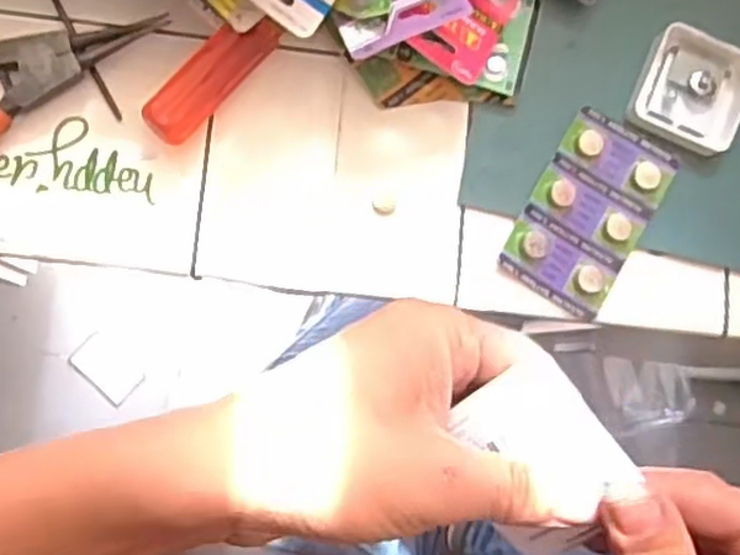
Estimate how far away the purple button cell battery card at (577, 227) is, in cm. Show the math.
Opposite edges: (633, 132), (540, 295)
Actual size ≈ 8.1 cm
Size in the image = √((633 − 540)² + (295 − 132)²) = 188 px
Focal length ≈ 800 px
Depth = focal length × actual size / size in the image = 800 × 8.1 / 188 = 34.5 cm
